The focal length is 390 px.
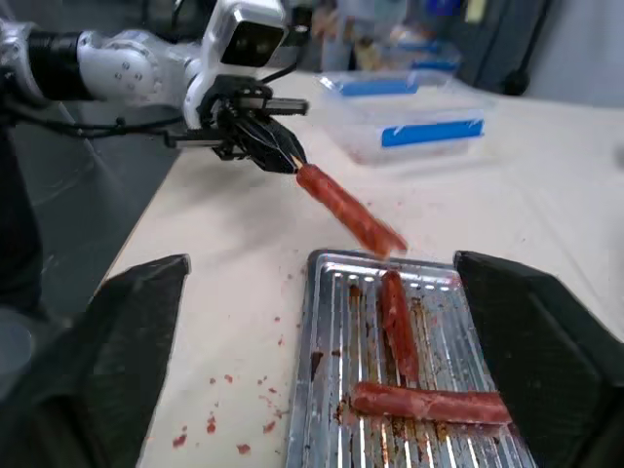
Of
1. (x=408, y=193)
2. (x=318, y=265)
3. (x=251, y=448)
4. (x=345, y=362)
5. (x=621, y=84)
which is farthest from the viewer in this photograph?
(x=621, y=84)

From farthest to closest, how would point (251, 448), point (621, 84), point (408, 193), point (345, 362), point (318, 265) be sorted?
point (621, 84) → point (408, 193) → point (318, 265) → point (345, 362) → point (251, 448)

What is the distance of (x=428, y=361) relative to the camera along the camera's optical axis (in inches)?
10.46

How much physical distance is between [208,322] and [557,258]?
1.104 feet

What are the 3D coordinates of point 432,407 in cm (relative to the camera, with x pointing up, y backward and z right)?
(-10.4, -22.9, 7.6)

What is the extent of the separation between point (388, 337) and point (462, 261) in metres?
0.182

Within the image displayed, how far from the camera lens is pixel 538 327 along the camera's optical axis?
68 mm

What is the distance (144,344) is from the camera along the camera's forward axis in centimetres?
7.3

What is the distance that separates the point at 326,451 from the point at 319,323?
0.085 metres

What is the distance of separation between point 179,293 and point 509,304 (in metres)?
0.074

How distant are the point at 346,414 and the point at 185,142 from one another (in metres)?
0.228

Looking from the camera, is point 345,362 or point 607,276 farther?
point 607,276

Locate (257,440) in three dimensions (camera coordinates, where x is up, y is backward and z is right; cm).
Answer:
(-11.4, -21.1, -2.7)

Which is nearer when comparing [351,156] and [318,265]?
[318,265]

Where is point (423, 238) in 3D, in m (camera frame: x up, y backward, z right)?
(-0.004, -0.384, 0.117)

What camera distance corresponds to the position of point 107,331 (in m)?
0.062

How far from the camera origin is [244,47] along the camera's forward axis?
286 millimetres

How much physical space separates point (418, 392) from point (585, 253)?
0.906ft

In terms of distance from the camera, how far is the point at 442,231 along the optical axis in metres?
0.396

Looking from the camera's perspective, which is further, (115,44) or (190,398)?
(115,44)

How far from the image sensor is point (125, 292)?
7.1 centimetres

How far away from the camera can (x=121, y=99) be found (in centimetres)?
35.2

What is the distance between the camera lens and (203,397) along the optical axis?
8.81 inches
